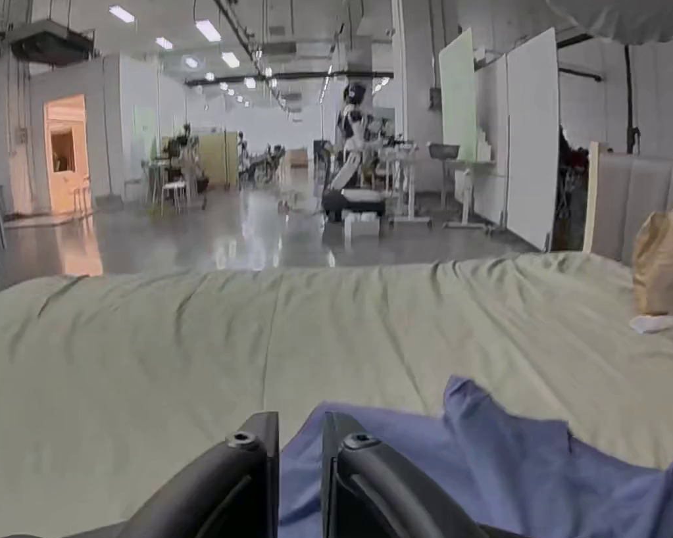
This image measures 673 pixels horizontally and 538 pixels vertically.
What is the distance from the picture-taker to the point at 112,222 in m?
4.811

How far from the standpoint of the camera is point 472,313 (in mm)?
758

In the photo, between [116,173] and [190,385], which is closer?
[190,385]

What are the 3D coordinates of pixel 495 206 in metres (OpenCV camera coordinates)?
(1.700, -0.645, 3.763)

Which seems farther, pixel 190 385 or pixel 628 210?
pixel 628 210

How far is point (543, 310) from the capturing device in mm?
752

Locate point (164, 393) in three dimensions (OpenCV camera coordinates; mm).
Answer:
(-248, 186, 491)

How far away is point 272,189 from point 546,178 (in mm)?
4894

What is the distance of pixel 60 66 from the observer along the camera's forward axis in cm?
516.5

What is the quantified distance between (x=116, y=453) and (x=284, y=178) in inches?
269.10

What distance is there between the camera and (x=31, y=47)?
4229mm

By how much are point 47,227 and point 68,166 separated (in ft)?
5.986

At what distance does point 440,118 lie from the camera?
18.084ft

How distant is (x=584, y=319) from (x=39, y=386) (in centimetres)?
103.4

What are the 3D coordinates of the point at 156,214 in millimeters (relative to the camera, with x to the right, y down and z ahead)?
(-2665, -802, 5112)

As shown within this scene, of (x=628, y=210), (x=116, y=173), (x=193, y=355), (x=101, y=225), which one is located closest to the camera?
(x=193, y=355)

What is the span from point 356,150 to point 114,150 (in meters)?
4.701

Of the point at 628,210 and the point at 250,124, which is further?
the point at 250,124

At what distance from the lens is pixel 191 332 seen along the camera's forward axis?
2.233 ft

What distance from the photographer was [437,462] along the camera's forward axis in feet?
1.231

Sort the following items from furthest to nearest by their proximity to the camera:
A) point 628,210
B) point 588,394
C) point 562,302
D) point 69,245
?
point 69,245 → point 628,210 → point 562,302 → point 588,394

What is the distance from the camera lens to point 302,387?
52.7cm

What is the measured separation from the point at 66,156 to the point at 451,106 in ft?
22.335
